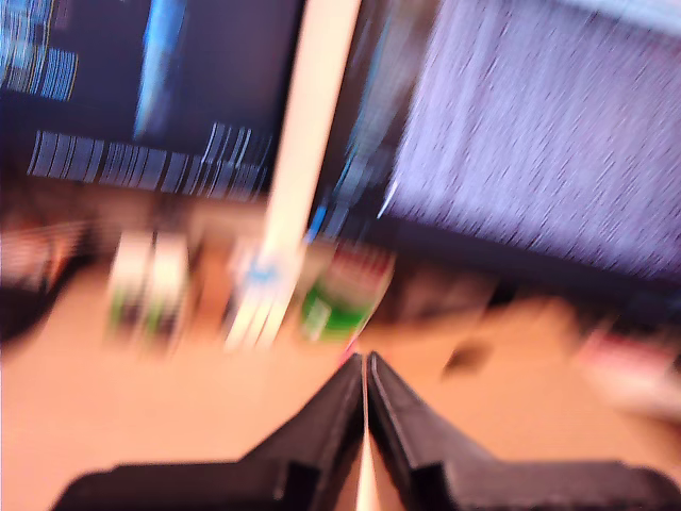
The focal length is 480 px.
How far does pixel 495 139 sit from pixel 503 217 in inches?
3.25

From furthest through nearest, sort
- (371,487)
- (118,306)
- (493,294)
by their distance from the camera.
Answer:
(493,294)
(118,306)
(371,487)

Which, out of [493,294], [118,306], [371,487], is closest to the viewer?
[371,487]

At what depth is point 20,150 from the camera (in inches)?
17.66

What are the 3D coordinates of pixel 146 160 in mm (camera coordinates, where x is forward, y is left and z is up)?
(484, 207, 106)

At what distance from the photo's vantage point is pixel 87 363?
1.341 feet

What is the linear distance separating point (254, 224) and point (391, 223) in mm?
191

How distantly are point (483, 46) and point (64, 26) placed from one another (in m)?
0.38

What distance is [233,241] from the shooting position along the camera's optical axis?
0.60 m

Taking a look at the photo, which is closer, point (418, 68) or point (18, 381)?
point (18, 381)

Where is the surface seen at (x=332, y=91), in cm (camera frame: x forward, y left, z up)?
(48.2, 2.0, 17.4)

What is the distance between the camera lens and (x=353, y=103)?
48.6cm

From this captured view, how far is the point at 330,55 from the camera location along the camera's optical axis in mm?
473

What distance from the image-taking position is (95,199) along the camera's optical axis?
564 mm

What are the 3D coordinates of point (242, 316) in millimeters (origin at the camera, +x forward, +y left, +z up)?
(516, 119, -55)

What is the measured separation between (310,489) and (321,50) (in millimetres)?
472

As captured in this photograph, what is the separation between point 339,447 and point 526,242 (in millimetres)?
482

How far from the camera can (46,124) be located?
43.6 centimetres

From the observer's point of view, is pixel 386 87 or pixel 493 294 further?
pixel 493 294

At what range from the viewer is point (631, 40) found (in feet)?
1.55

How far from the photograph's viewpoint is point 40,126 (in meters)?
0.44

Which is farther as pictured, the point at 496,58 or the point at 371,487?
the point at 496,58

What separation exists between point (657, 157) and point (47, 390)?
0.60 meters
